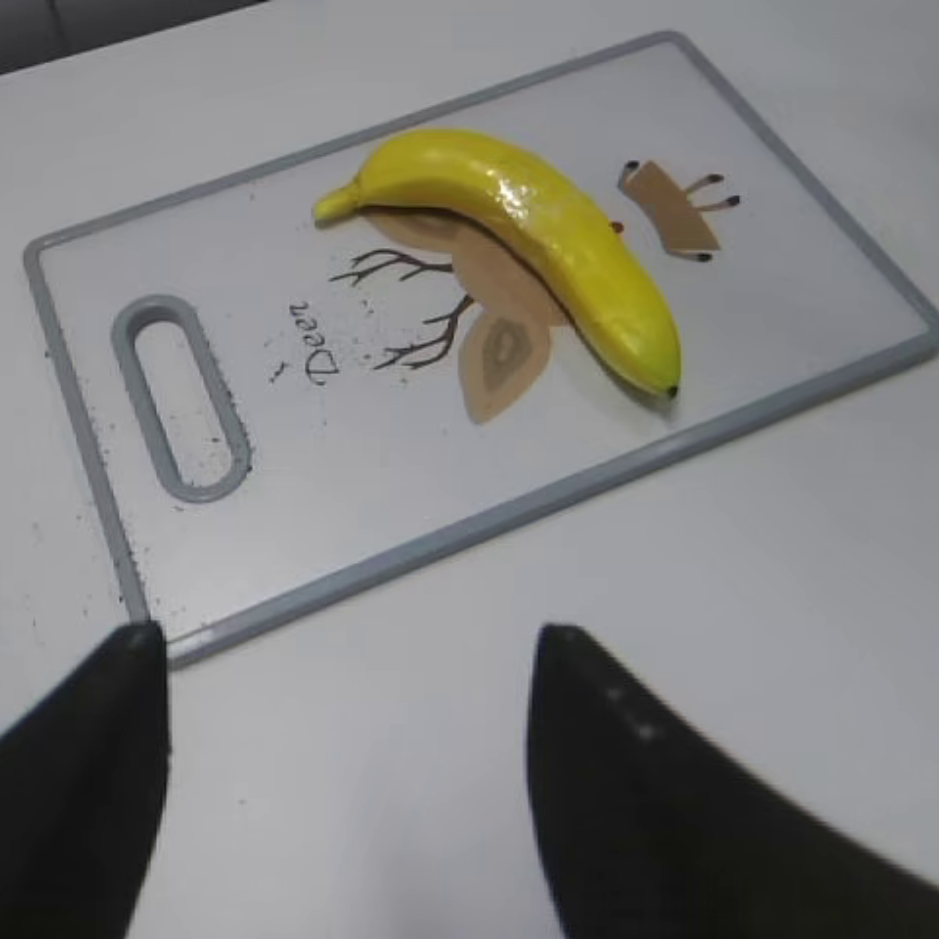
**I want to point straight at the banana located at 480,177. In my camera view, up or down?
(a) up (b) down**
a

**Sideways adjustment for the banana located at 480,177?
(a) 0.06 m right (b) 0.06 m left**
a

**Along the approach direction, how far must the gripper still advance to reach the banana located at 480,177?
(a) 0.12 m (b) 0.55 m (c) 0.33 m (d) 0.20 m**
c

